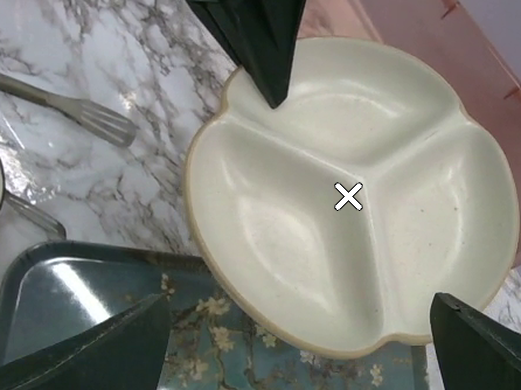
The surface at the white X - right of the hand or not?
yes
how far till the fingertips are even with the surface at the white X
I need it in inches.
4.9 inches
